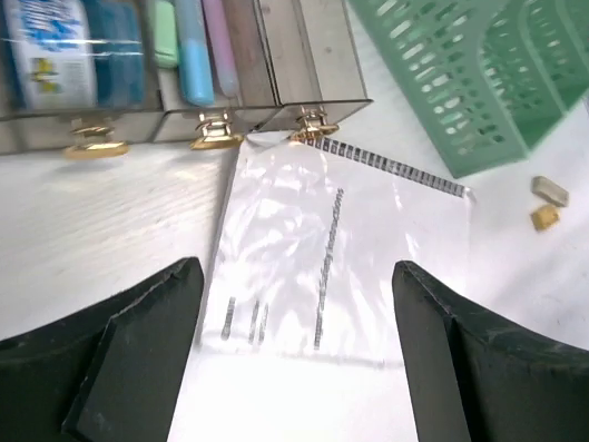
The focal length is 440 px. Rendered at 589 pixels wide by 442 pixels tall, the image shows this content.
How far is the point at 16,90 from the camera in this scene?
9.16 inches

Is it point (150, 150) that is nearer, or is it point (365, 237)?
point (150, 150)

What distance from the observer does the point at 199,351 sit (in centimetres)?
31.3

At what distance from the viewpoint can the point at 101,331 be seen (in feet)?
0.28

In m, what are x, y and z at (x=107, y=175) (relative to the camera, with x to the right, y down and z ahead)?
(-0.127, -0.031, 0.301)

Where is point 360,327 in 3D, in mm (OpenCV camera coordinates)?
(56, 91, 370)

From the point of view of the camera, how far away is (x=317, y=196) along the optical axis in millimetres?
357

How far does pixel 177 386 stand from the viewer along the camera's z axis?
0.424 ft

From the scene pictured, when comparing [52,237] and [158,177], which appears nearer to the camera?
[52,237]

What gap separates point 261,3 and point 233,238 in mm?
202

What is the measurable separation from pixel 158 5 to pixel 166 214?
148 millimetres

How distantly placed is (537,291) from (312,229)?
0.985ft

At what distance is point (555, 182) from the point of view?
1.717 feet

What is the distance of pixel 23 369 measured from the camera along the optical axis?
0.204 feet

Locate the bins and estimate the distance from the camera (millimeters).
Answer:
(308,49), 387 millimeters

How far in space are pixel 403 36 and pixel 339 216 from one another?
0.18m

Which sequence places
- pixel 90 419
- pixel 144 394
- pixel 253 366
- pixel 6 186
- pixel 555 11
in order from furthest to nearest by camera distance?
pixel 555 11 → pixel 253 366 → pixel 6 186 → pixel 144 394 → pixel 90 419

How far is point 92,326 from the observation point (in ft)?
0.29
